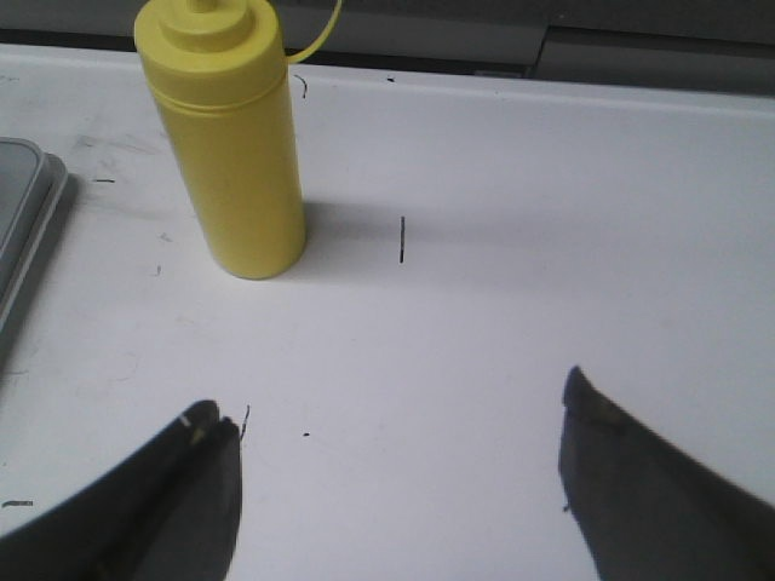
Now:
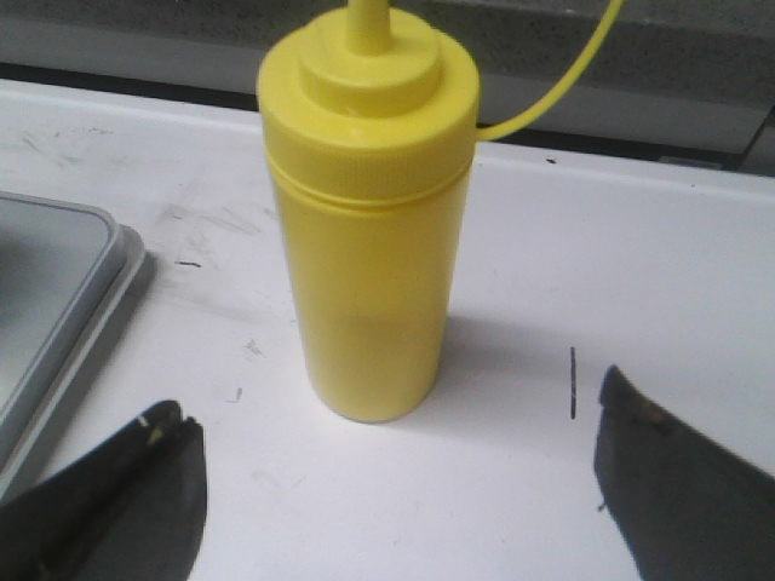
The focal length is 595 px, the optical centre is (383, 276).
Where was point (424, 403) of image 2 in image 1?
[297, 263]
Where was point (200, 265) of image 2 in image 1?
[114, 181]
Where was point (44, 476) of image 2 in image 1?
[17, 339]
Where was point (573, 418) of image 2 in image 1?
[401, 262]
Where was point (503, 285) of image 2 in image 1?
[354, 177]
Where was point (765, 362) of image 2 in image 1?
[535, 213]
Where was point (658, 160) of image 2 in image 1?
[473, 74]
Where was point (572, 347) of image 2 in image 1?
[402, 217]
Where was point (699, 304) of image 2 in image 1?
[493, 178]
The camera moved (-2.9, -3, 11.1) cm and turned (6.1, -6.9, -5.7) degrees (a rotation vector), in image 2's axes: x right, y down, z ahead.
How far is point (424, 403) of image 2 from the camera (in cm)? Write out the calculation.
In image 1: (297, 263)
Lens distortion: small
Corrected for the turn = (297, 263) rotated by (-6.1, 6.9, 5.7) degrees = (368, 321)
Shift in y = 321 - 403 = -82 px
Pixels from centre = 321 - 276 = 45 px
Depth = (focal length · move down - pixels from centre · move ahead) / shift = (595 · (-3) - 45 · 11.1) / (-82) = (-1785 - 499.5) / (-82) = -2284.5 / (-82) = 27.9 cm
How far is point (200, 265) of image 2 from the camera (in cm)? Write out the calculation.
In image 1: (114, 181)
Lens distortion: small
Corrected for the turn = (114, 181) rotated by (-6.1, 6.9, 5.7) degrees = (206, 227)
Shift in y = 227 - 265 = -38 px
Pixels from centre = 227 - 276 = -49 px
Depth = (focal length · move down - pixels from centre · move ahead) / shift = (595 · (-3) - (-49) · 11.1) / (-38) = (-1785 - (-543.9)) / (-38) = -1241.1 / (-38) = 32.7 cm
